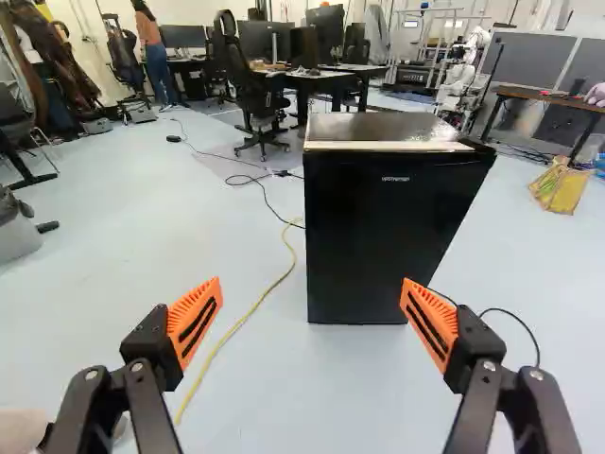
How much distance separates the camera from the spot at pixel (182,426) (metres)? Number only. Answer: 0.76
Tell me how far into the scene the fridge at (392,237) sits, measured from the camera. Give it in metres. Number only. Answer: 0.68
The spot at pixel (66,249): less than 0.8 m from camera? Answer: no
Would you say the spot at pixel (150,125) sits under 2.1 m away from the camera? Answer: no
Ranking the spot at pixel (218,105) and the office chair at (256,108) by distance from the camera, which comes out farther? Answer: spot at pixel (218,105)
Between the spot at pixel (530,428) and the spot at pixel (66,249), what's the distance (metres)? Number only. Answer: 2.20
